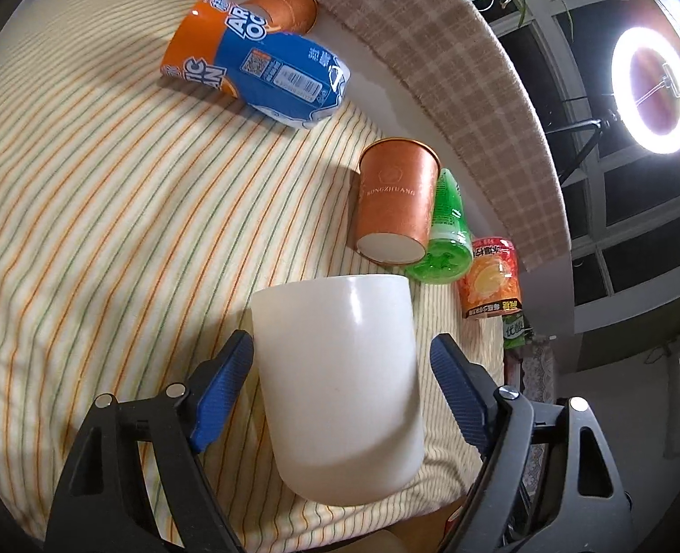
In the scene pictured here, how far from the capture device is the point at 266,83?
130mm

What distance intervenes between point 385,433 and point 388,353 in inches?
1.19

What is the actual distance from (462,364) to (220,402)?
84mm

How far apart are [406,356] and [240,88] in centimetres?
17.2

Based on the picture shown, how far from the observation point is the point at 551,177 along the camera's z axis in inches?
11.98

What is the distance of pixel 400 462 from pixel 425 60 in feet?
1.102

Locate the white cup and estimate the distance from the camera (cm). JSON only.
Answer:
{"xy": [338, 361], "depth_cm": 8.7}

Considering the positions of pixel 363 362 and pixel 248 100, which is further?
pixel 248 100

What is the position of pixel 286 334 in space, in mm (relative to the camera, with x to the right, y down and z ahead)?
(-19, 20, 93)

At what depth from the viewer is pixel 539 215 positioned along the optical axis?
1.233 feet

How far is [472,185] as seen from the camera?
1.194 ft

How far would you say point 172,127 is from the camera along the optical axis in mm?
119

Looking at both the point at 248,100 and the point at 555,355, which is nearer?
the point at 248,100

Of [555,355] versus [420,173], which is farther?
[555,355]

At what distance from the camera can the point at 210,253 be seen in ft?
0.412

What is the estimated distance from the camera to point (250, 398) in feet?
0.398

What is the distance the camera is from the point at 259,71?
123mm

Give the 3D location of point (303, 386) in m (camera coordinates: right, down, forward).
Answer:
(-0.012, 0.038, 0.088)
